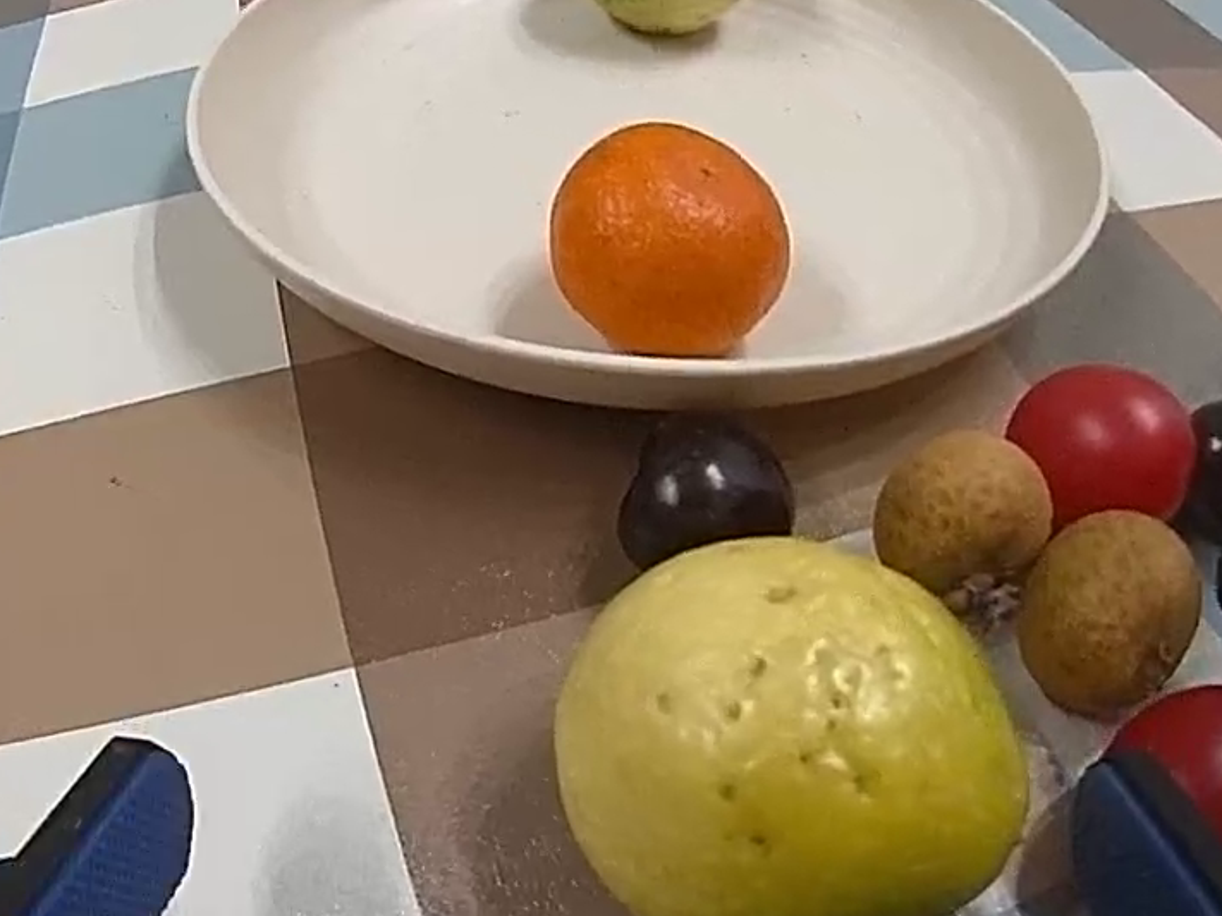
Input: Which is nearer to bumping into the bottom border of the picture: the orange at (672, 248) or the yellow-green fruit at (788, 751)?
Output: The yellow-green fruit
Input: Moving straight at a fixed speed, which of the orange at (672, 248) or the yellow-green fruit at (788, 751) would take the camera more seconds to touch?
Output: The orange
